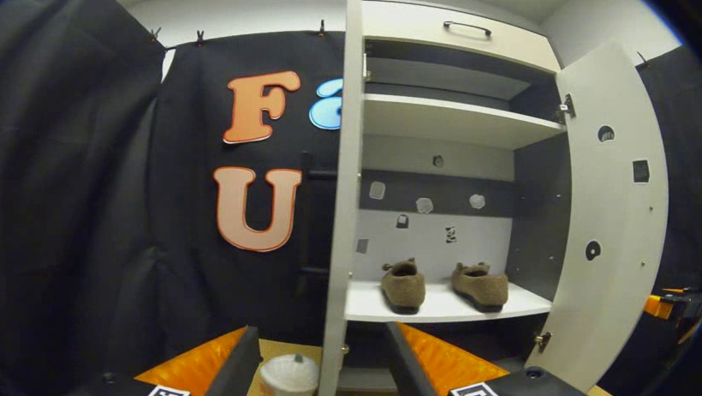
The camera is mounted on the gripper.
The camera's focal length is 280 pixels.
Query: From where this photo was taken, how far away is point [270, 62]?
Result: It's about 97.2cm away.
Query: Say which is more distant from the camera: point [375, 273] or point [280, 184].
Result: Looks like point [280, 184].
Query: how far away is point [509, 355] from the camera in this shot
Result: Looks like 56.9cm.
